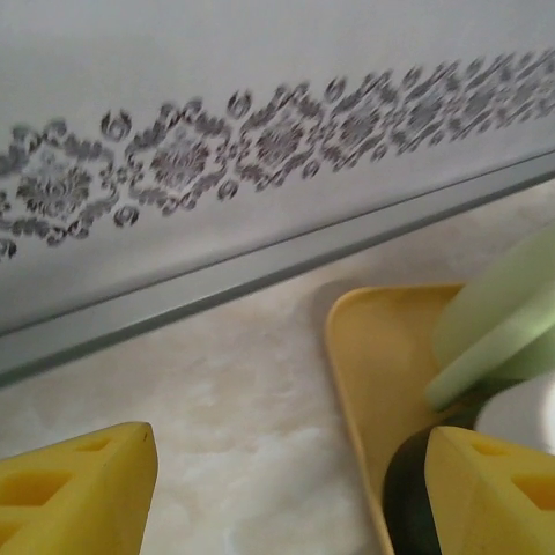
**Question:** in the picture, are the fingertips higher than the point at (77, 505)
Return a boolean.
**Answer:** True

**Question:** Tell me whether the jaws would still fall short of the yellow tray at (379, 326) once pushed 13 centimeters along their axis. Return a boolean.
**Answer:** True

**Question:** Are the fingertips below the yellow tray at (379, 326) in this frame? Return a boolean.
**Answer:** True

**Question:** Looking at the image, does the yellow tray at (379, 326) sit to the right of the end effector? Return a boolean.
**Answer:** True

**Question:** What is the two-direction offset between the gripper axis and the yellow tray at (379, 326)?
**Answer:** Right by 5.3 centimeters, then down by 7.4 centimeters

